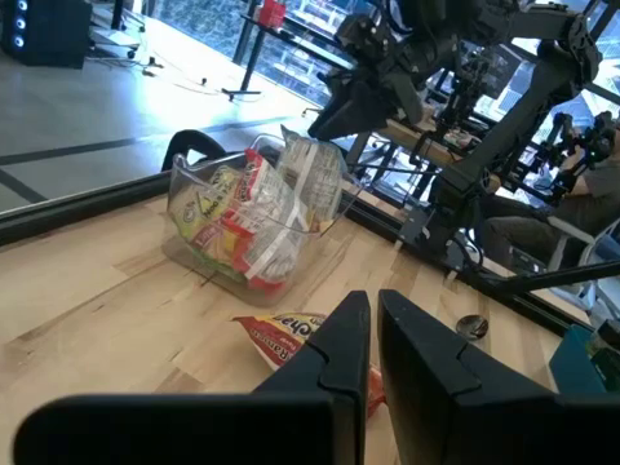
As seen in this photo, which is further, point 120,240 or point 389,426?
point 120,240

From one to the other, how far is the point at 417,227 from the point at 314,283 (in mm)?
310

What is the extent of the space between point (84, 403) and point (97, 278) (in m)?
0.41

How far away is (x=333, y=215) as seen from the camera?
60.4 centimetres

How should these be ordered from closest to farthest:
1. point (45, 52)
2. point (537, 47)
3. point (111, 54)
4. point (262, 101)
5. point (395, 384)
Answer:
point (395, 384) < point (537, 47) < point (45, 52) < point (111, 54) < point (262, 101)

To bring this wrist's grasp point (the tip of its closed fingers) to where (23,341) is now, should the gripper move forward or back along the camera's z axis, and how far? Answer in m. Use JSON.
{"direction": "forward", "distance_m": 0.211}

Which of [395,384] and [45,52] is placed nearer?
[395,384]

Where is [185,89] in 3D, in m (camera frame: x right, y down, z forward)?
(-1.227, -1.416, 4.249)

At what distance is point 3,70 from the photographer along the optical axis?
2.96 metres

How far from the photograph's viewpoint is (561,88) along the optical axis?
25.01 inches

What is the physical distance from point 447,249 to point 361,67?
38.0cm

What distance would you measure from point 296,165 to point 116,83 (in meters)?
3.64

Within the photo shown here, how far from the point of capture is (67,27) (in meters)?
3.31

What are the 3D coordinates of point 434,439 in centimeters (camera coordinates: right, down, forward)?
(1.9, 3.2, 6.3)

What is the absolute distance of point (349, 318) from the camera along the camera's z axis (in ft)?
0.28

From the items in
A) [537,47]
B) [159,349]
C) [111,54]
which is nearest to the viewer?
[159,349]

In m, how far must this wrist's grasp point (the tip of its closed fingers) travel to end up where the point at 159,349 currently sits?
0.30

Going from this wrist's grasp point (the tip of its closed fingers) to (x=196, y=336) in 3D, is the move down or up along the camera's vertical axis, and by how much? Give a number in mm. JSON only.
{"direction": "down", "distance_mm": 74}

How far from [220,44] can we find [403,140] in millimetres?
3783

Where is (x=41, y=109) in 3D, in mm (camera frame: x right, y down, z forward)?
(-1646, -761, 2688)

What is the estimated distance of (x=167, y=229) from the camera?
0.47m

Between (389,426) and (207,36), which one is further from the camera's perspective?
(207,36)

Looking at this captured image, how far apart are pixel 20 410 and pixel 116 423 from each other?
0.31 metres

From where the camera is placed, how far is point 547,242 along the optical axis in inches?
74.53

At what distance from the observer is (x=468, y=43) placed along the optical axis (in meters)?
0.53

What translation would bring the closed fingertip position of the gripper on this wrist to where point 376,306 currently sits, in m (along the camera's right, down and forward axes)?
(0.068, 0.075, 0.422)

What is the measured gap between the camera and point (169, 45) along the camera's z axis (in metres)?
5.01
